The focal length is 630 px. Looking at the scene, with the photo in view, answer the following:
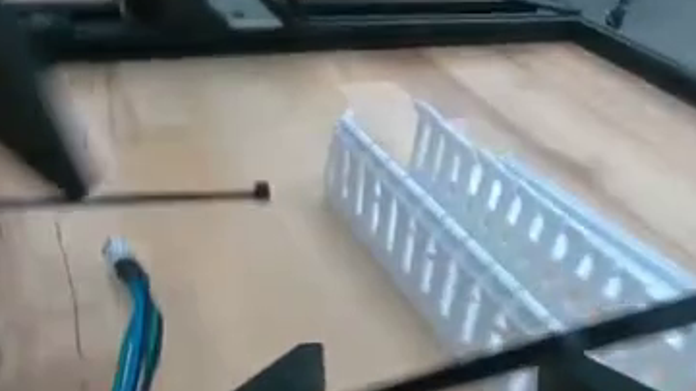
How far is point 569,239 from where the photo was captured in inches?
9.26

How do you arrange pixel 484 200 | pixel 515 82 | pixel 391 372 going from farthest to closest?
pixel 515 82, pixel 484 200, pixel 391 372

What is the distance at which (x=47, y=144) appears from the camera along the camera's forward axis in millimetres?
137

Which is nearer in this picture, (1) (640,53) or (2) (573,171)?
(2) (573,171)

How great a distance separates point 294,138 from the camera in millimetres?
363

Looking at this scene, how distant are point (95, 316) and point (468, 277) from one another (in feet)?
0.44

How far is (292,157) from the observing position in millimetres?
345

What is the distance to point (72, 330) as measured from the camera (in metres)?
0.22

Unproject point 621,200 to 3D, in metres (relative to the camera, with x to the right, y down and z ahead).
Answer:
(0.154, 0.003, 0.348)

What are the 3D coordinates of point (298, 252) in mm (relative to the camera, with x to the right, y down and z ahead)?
(-21, 25, 273)

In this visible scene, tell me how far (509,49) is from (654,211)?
248 mm

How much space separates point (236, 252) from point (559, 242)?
133 mm

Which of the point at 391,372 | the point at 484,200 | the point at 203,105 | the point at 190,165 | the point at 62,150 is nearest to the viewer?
the point at 62,150

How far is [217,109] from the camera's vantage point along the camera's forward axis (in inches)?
15.04

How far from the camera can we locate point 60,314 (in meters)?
0.23

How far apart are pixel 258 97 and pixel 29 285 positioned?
20.2 centimetres

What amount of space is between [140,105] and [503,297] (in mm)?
260

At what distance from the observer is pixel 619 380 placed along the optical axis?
8.5cm

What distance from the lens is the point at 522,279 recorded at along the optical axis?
0.26 m

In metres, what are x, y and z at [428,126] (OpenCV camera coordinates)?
(0.039, -0.032, 0.306)

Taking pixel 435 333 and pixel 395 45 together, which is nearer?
pixel 435 333

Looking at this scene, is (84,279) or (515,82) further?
(515,82)

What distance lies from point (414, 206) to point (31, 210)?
16.8 centimetres
